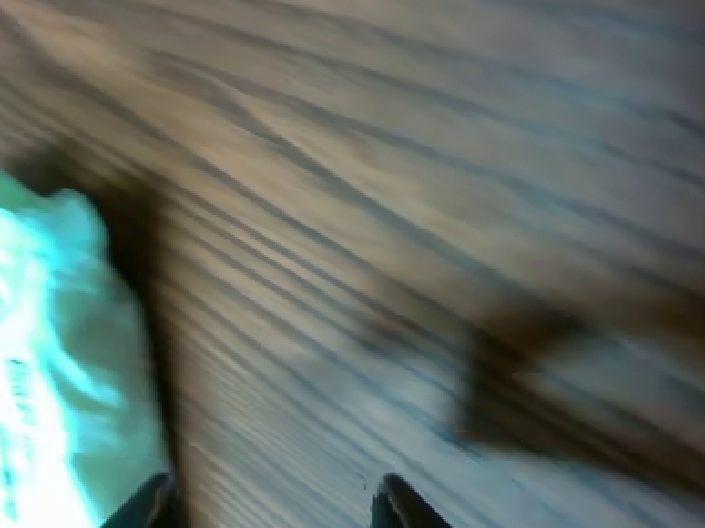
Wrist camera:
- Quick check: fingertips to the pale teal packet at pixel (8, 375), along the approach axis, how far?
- 1.5 in
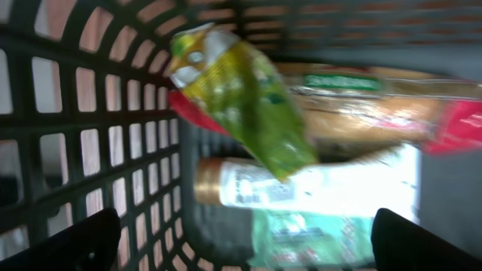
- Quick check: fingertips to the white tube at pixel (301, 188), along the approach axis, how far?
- 4.6 in
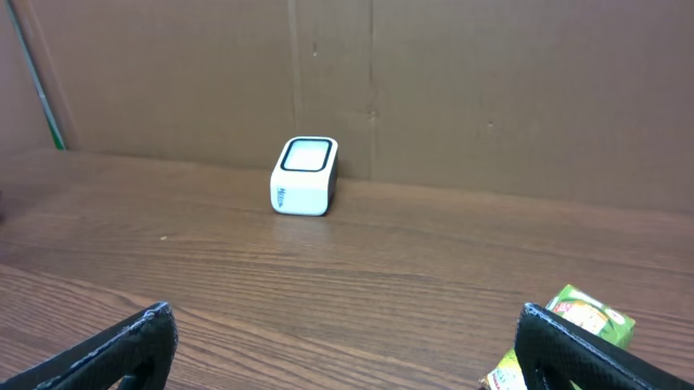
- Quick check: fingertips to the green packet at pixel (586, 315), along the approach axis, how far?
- 5.5 in
